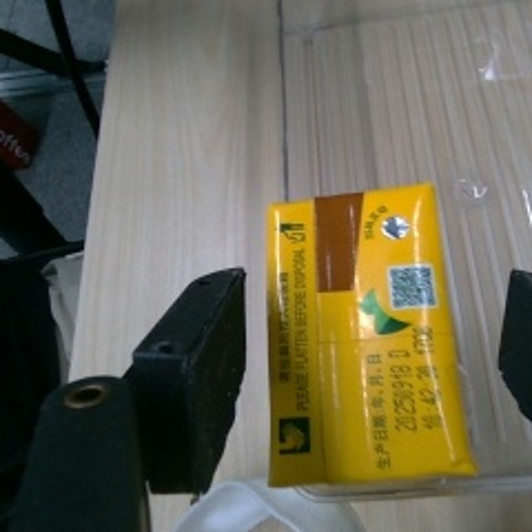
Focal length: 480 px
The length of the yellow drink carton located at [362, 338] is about 62 mm.
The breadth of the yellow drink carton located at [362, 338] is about 39 mm.
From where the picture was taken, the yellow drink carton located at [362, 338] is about 100 mm away.
